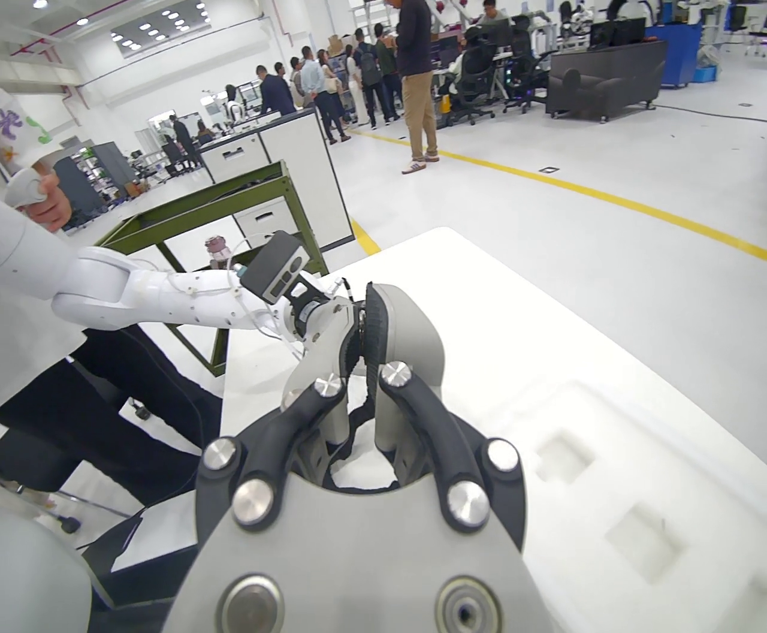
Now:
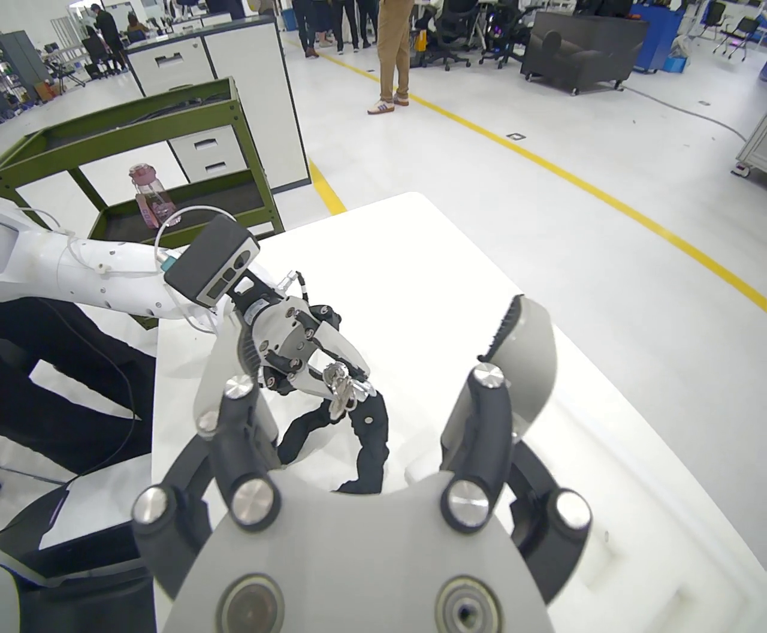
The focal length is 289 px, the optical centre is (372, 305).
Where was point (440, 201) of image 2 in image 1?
[477, 239]
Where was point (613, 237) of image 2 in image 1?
[669, 249]
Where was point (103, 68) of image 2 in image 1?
[180, 168]
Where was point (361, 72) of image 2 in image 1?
[394, 141]
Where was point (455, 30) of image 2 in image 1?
[475, 89]
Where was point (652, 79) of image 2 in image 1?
[684, 92]
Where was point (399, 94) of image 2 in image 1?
[430, 152]
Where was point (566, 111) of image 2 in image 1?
[596, 138]
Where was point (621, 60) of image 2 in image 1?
[646, 81]
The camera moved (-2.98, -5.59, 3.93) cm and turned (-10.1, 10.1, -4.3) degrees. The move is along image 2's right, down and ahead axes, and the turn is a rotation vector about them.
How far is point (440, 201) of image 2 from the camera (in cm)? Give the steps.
In image 1: (477, 239)
Lens distortion: small
Without the rotation = (477, 239) rotated by (10.1, -10.1, 4.3) degrees = (433, 194)
Shift in x = 433 - 440 = -7 px, too small to triangulate
Estimated depth ≈ 175.7 cm
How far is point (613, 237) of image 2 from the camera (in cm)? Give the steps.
In image 1: (669, 249)
Lens distortion: too large to triangulate
Estimated depth ≈ 143.1 cm
